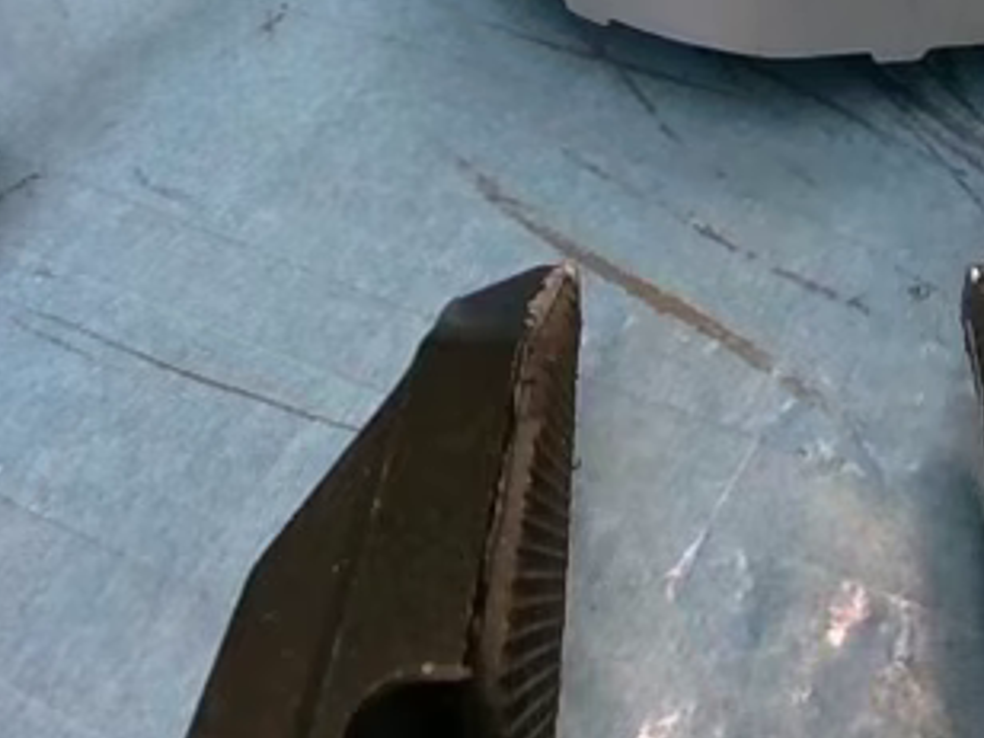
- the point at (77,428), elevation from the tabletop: 0 millimeters.
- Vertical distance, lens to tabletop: 96 millimeters.
